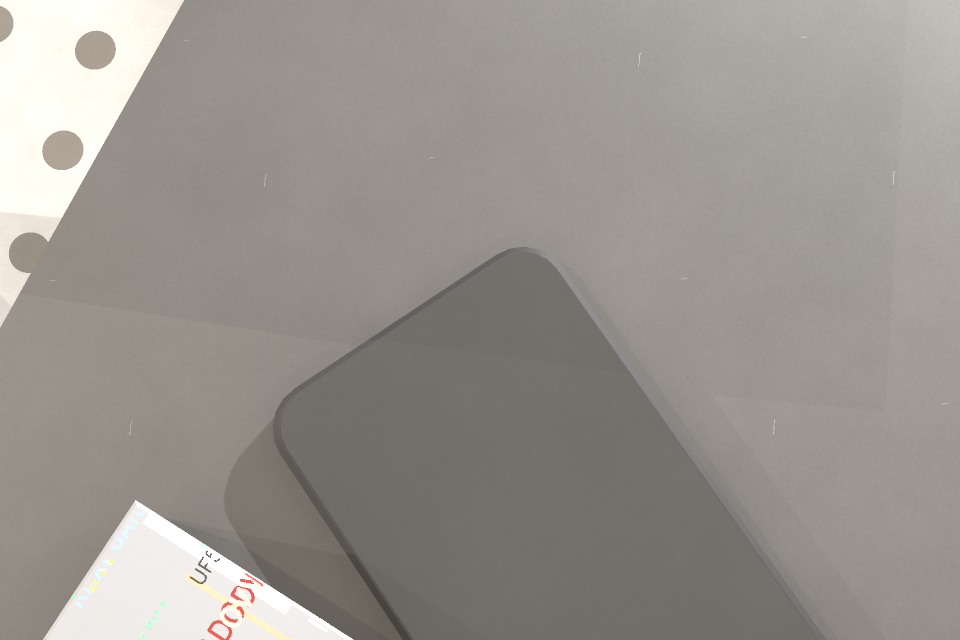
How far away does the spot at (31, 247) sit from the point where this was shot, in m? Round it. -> 1.03 m.
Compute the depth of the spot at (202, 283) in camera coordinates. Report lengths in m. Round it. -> 0.48 m.
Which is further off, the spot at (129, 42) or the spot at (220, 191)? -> The spot at (129, 42).
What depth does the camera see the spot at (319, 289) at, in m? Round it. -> 0.48 m.
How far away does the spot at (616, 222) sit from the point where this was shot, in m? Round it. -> 0.48 m.
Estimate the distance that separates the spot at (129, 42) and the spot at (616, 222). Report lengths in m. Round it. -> 0.62 m.
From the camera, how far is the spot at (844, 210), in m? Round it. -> 0.48 m.
